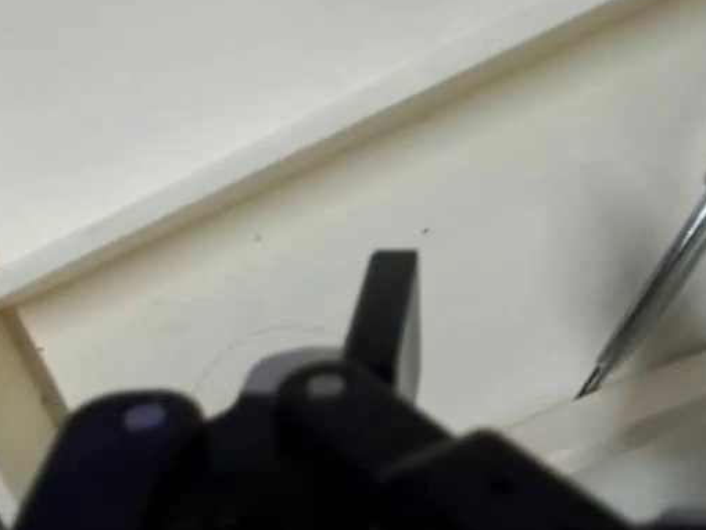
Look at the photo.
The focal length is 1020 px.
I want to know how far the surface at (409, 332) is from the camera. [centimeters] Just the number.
14.1
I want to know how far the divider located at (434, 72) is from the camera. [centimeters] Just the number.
22.9
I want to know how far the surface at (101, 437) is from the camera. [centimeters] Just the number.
11.0
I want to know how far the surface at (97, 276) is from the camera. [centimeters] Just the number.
27.1
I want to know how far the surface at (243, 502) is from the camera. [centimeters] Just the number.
11.8
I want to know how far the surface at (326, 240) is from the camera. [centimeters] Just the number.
25.5
